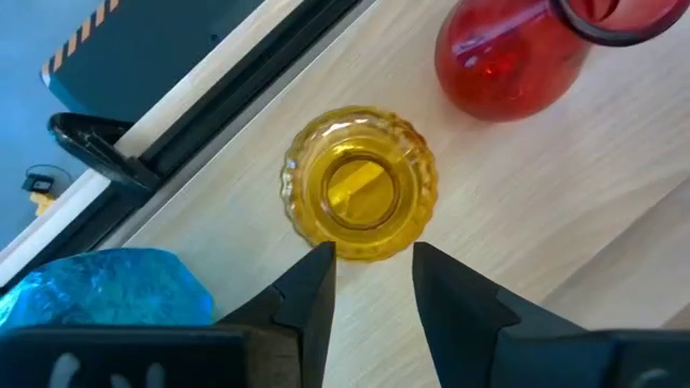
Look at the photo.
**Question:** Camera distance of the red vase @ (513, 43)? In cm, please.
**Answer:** approximately 14.0cm

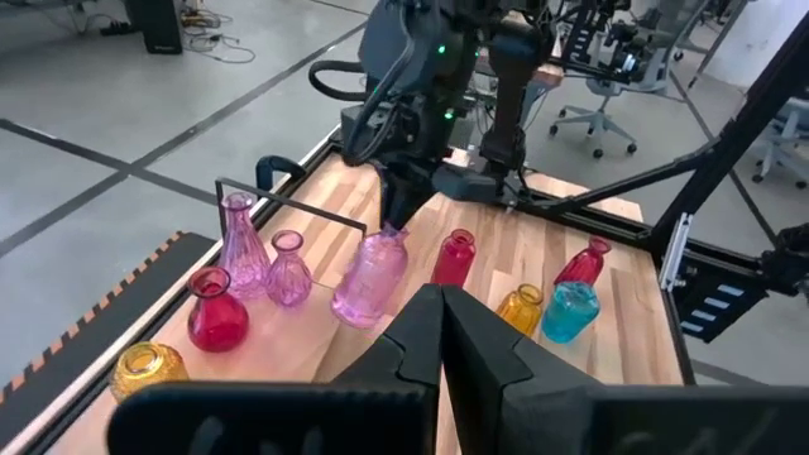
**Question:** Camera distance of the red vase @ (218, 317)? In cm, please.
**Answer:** approximately 45.8cm

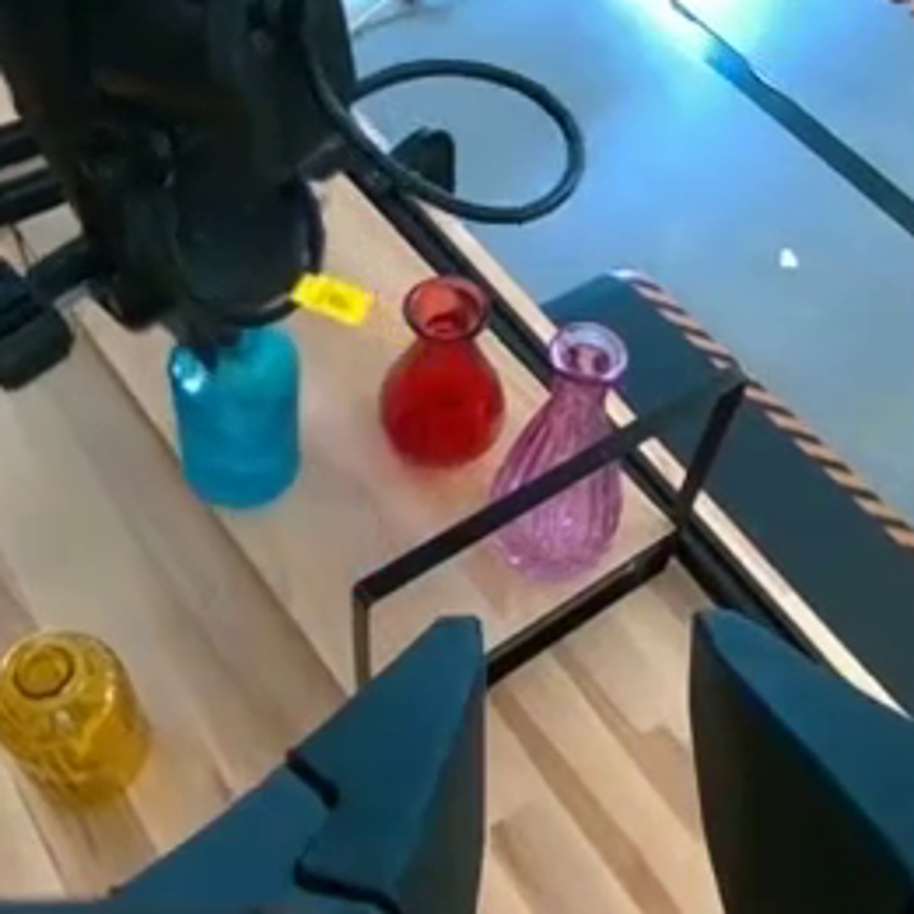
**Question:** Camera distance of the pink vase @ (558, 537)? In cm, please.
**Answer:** approximately 57.0cm

